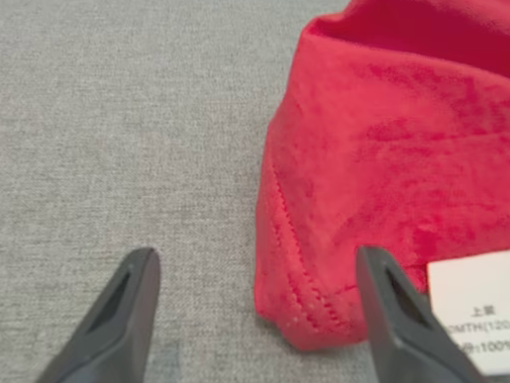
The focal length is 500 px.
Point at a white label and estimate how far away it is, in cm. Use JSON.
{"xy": [483, 286], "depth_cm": 12.5}
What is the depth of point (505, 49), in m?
0.149
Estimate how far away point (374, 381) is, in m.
0.121
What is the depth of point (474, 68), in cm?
15.3
